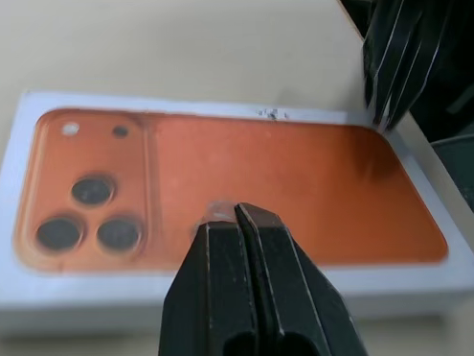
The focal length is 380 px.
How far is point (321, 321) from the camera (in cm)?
5.9
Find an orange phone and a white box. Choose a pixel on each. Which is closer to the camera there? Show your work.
Orange phone: pixel (121, 185), depth: about 13.3 cm
White box: pixel (116, 295), depth: about 11.3 cm
Compare the depths: 11.3 < 13.3
Answer: white box
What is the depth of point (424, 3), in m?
0.139
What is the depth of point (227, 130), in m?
0.154
